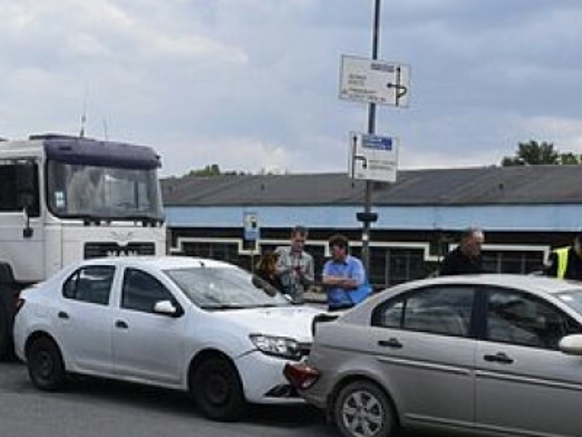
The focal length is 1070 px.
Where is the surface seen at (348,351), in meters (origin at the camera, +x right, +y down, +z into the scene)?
(0.46, 1.08, 8.76)

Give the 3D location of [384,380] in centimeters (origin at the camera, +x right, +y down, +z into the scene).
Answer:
(73, 127, 850)

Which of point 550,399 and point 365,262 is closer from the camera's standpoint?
point 550,399

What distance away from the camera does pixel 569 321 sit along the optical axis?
25.9ft

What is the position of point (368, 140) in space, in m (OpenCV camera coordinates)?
(0.99, -1.00, 13.93)

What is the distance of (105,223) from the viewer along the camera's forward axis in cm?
1370

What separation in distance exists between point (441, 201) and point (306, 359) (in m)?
29.8

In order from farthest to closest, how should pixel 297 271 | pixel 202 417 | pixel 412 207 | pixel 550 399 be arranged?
pixel 412 207 > pixel 297 271 > pixel 202 417 > pixel 550 399

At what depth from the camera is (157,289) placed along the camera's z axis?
1043 centimetres

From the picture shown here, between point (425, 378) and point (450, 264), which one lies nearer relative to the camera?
point (425, 378)

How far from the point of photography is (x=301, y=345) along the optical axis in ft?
31.6

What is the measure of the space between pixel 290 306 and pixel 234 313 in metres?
1.09

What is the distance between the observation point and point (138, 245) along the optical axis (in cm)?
1404

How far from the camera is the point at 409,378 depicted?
27.6 ft

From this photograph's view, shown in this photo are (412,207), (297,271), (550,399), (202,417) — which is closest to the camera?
(550,399)

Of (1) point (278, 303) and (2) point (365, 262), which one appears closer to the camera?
(1) point (278, 303)

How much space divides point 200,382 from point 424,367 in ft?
8.02

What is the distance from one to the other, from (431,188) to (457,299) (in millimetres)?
33477

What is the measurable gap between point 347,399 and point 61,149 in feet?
20.3

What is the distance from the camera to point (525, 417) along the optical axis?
7.86m

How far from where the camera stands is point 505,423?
7.95 metres

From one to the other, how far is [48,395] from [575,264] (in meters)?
5.53

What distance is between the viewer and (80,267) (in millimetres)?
11282
